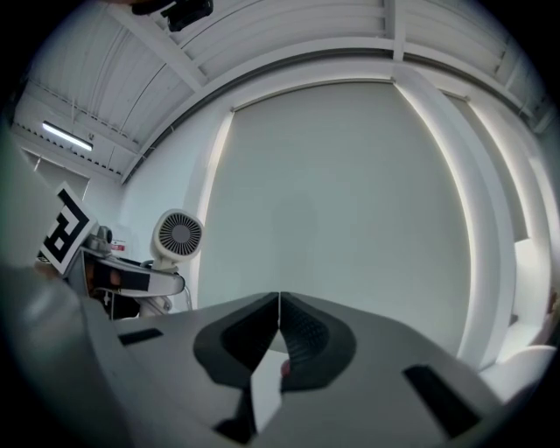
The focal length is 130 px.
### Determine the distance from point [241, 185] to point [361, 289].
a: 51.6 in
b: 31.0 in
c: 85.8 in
b

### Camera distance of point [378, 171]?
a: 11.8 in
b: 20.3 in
b

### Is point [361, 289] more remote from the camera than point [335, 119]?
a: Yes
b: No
b

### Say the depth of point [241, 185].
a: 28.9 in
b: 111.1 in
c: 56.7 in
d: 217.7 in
a

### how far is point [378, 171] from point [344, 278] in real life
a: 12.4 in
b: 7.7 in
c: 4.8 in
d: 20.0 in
d

